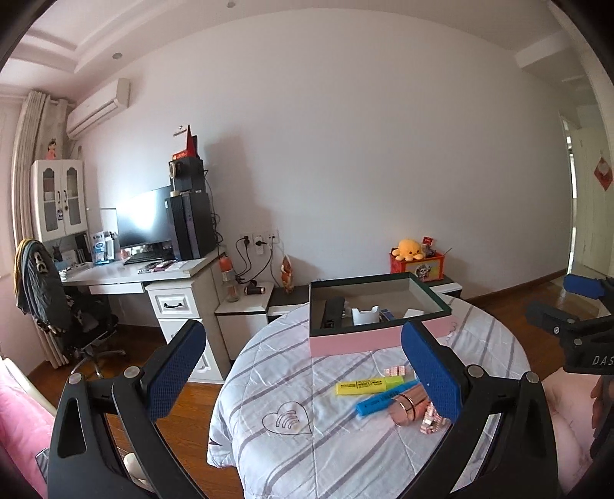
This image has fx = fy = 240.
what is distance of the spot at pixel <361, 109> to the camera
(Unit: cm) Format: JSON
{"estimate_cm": 133}
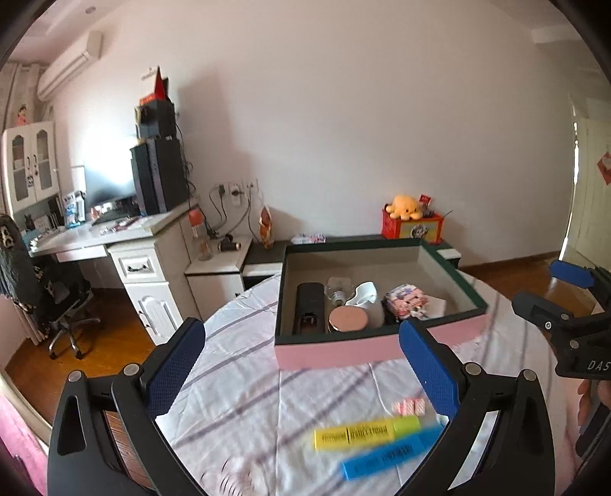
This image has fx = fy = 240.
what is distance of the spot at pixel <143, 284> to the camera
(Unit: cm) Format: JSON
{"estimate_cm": 91}
